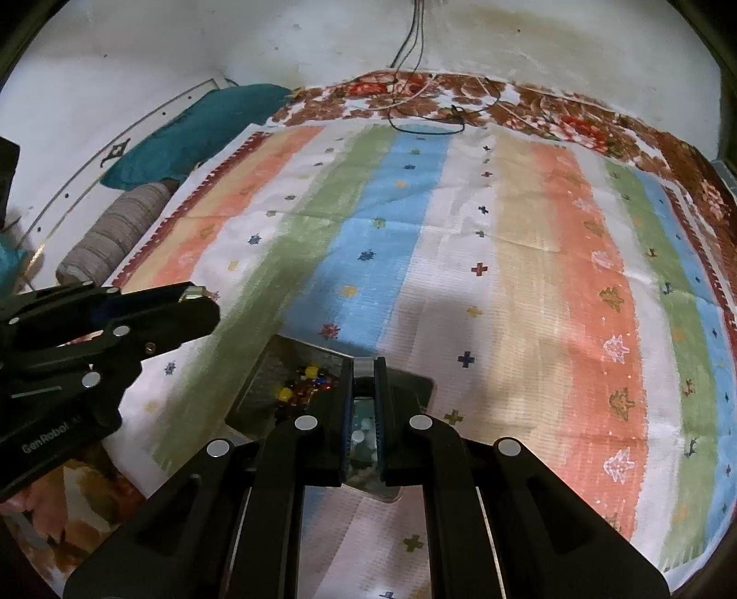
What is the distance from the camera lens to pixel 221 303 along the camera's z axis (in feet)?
1.13

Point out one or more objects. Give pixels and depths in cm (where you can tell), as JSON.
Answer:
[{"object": "teal pillow", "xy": [193, 133], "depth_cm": 62.6}, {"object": "colourful beads", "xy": [302, 387], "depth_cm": 26.2}, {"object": "tray", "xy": [263, 383], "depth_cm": 23.0}, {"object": "striped bolster", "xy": [114, 238]}]

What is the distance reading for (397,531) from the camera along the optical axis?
6.66 inches

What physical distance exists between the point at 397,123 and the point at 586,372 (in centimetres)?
67.3

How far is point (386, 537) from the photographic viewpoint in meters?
0.17

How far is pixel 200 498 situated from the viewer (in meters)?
0.04

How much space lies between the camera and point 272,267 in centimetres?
37.2

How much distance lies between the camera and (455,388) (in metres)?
0.24

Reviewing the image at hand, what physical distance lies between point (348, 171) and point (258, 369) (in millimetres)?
411

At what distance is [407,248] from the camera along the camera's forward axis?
0.35 metres

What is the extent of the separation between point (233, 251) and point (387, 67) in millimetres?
845

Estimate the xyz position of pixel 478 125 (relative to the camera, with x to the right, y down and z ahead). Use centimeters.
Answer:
(27.7, -43.9, 57.0)

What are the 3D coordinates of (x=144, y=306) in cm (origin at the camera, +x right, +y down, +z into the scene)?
(-10.3, 0.2, 10.2)

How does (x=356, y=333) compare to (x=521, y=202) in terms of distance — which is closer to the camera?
(x=356, y=333)

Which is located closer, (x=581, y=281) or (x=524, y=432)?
(x=524, y=432)

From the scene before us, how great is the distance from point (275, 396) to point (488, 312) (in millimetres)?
233

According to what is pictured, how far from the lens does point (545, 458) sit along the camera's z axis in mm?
185

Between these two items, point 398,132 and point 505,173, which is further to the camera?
point 398,132
